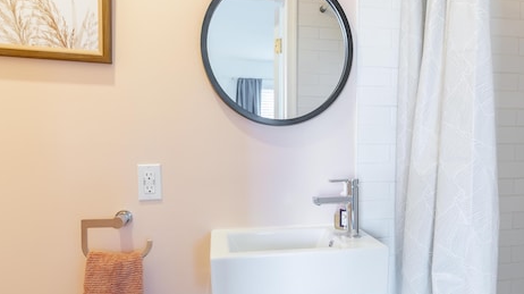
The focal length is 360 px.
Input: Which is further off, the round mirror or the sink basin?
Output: the round mirror
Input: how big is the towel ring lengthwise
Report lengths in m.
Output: 0.198m
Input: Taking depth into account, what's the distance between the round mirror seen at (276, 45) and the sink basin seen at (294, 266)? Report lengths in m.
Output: 0.665m
